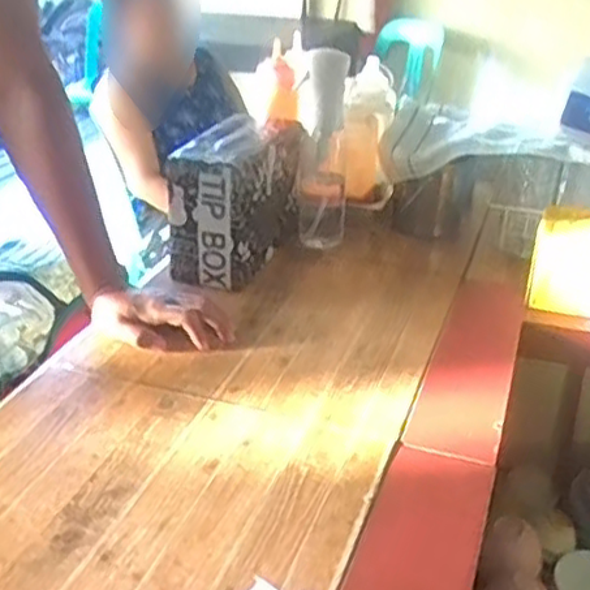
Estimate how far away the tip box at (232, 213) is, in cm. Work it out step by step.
Edge pixels: (235, 114), (234, 290)
Physical size ≈ 25.8 cm
Size in the image = √((235 − 234)² + (290 − 114)²) = 176 px
Focal length ≈ 820 px
Distance from the camera = focal length × physical size ÷ size in the image = 820 × 25.8 ÷ 176 = 120.2 cm
